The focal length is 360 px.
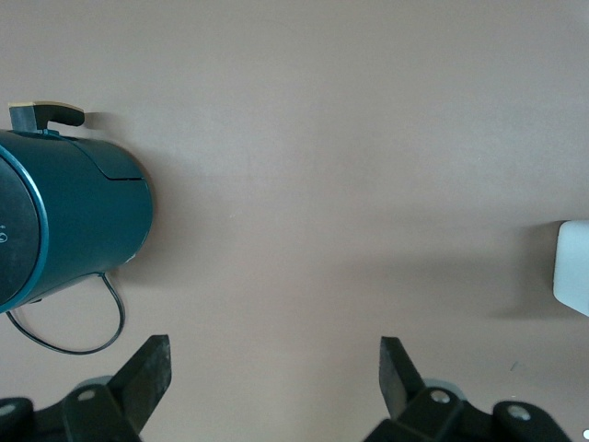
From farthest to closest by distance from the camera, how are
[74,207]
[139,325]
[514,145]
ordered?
[139,325]
[514,145]
[74,207]

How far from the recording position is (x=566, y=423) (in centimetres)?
63.7

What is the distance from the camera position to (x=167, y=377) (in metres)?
0.155

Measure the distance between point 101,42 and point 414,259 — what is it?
0.648 metres

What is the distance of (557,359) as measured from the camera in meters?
0.624

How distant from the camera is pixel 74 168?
44.2 cm

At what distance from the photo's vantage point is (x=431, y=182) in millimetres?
599

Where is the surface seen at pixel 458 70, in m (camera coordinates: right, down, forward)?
(0.263, -0.252, 0.576)

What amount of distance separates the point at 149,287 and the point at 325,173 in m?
0.376

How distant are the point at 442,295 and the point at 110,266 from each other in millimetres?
554

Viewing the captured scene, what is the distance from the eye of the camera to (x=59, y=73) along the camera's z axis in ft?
1.991

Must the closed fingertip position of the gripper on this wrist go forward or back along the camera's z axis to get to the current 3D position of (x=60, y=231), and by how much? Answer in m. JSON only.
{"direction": "forward", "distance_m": 0.231}

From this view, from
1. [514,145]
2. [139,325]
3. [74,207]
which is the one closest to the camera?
[74,207]

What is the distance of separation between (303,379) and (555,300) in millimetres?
464

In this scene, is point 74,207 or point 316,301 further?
point 316,301

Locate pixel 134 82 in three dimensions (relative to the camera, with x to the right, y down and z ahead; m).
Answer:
(-0.277, -0.243, 0.603)

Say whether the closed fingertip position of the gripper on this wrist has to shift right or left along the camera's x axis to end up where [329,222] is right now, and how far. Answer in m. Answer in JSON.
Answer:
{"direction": "right", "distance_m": 0.066}

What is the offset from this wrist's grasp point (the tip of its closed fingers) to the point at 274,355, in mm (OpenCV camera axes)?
(-31, 176, 484)

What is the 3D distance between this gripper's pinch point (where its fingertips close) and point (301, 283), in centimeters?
46.8

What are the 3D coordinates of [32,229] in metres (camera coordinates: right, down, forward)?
(-0.282, 0.005, 0.377)

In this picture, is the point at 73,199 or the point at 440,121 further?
the point at 440,121

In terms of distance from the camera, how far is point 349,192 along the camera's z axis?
0.608 metres

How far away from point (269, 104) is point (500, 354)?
23.42 inches

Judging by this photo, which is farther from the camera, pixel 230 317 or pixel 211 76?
pixel 230 317

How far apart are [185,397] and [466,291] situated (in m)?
0.548

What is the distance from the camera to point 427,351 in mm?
633

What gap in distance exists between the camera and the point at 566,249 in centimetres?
56.9
